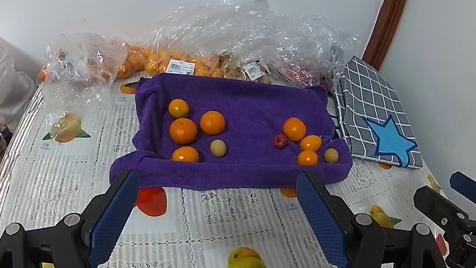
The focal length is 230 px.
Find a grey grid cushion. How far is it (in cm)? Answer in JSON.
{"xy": [364, 94], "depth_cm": 49.4}
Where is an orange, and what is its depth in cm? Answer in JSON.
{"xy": [183, 130], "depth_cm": 33.7}
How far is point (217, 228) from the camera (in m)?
0.26
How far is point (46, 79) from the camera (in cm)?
31.4
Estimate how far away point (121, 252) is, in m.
0.21
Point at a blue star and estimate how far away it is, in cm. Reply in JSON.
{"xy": [390, 141], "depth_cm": 40.5}
